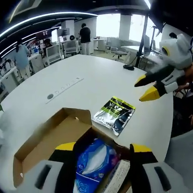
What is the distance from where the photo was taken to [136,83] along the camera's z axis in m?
0.224

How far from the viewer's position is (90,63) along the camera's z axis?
29.10 inches

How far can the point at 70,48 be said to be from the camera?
2658 millimetres

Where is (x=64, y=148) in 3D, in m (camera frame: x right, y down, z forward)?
(-0.037, 0.055, 0.075)

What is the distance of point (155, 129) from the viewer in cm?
25.8

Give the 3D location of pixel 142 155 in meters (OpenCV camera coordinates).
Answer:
(0.047, 0.061, 0.063)

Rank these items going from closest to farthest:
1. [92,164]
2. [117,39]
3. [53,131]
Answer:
1. [92,164]
2. [53,131]
3. [117,39]

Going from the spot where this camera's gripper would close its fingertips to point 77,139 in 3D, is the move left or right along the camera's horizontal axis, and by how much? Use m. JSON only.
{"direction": "left", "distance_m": 0.053}

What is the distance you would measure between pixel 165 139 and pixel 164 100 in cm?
24.8

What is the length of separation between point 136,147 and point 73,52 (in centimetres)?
329.4

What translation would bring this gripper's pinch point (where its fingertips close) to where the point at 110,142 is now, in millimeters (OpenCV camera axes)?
(24, 46, 59)

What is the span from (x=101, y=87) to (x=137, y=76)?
310mm

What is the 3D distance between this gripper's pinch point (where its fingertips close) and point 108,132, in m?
0.163

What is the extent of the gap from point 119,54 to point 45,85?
2.638m

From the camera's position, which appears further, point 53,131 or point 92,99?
point 92,99

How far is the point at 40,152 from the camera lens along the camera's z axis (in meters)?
0.177

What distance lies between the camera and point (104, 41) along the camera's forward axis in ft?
12.071

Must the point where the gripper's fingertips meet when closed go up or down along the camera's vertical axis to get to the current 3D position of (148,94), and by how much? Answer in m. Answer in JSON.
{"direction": "up", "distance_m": 0.069}

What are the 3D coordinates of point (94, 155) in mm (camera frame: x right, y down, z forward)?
(-8, 142, 170)

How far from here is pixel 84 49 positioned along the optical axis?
299.4 cm

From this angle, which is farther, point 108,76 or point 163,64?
point 108,76

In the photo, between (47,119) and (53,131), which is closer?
(53,131)

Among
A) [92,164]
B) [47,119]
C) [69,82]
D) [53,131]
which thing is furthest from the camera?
[69,82]

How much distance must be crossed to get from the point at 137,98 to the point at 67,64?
2.323 ft

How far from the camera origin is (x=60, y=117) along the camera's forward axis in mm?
287

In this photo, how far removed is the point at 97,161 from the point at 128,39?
4.518 meters

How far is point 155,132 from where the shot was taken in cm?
24.7
